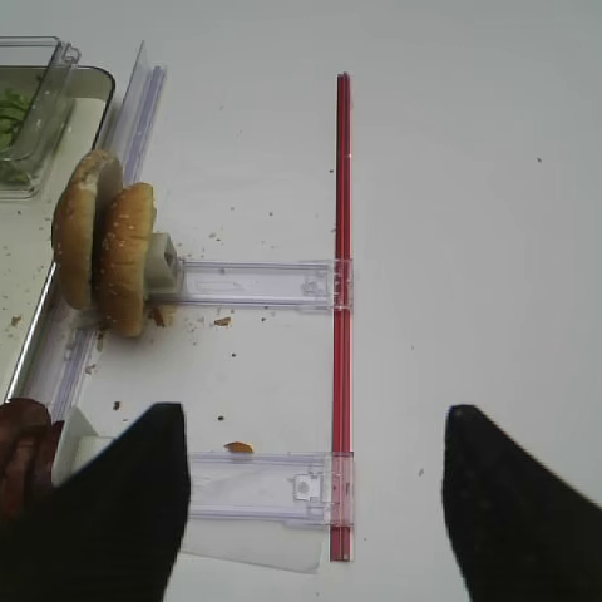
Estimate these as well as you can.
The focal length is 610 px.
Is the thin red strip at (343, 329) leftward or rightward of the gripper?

Right

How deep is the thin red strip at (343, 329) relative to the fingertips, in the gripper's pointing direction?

25.7 cm

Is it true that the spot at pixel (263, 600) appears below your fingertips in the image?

Yes

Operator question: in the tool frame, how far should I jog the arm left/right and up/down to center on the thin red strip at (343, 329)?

1.9 cm right, 9.9 cm down

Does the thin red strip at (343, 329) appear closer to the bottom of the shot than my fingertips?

No

